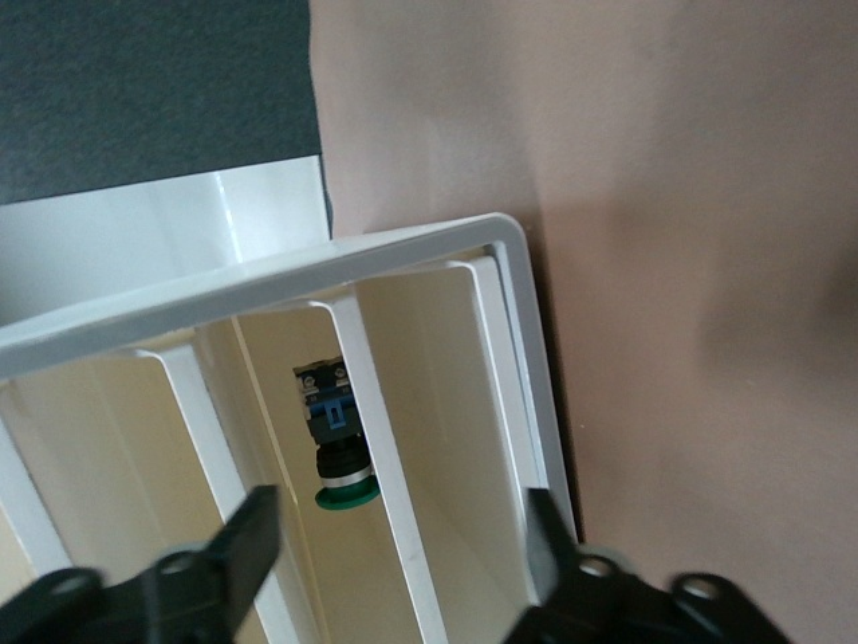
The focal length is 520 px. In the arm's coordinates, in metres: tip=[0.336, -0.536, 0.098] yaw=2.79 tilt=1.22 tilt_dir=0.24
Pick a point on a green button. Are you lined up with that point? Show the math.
Green button: pixel (337, 450)
Going straight down, the gripper lands at: (652, 422)
Gap right in the image ≈ -0.098 m
Gap up in the image ≈ -0.069 m
Image right, in the arm's axes = (cos(yaw), sin(yaw)) = (cos(2.79), sin(2.79)) = (-0.939, 0.344)
Image up, in the arm's axes = (-sin(yaw), cos(yaw)) = (-0.344, -0.939)
Move = gap right × image right + gap up × image up = -0.098 × (-0.939, 0.344) + (-0.069) × (-0.344, -0.939) = (0.116, 0.031) m
New position = tip + move = (0.336, -0.536) + (0.116, 0.031) = (0.452, -0.505) m
Distance to move = √(0.116² + 0.031²) = 0.120 m
Lined up (within 0.02 m)? 0.120 ≥ 0.02, so no
